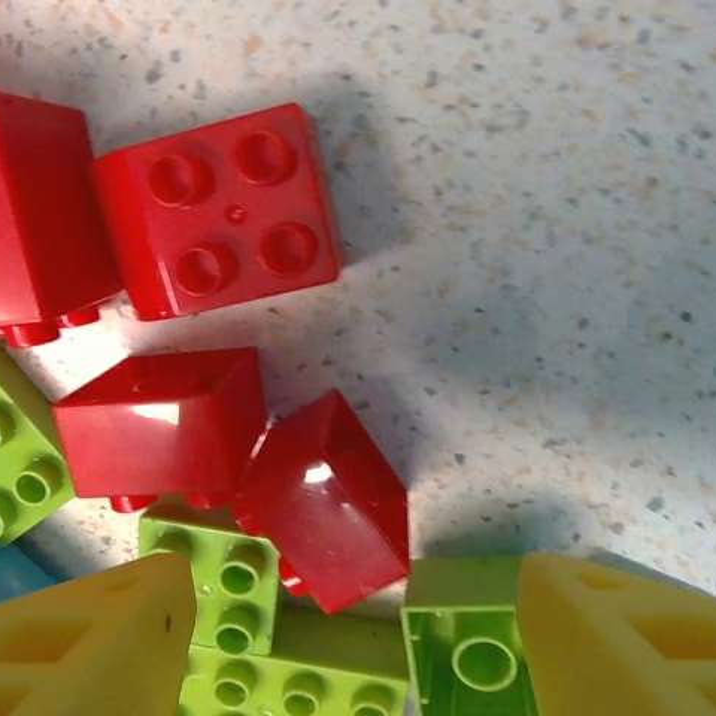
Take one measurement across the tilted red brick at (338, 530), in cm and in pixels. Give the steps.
Actual size ≈ 4.1 cm
Opposite edges: (269, 428), (379, 590)
Size in the image = √((379 - 269)² + (590 - 428)²) = 196 px
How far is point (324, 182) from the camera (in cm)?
10.9
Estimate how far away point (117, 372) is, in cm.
12.4
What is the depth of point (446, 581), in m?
0.13
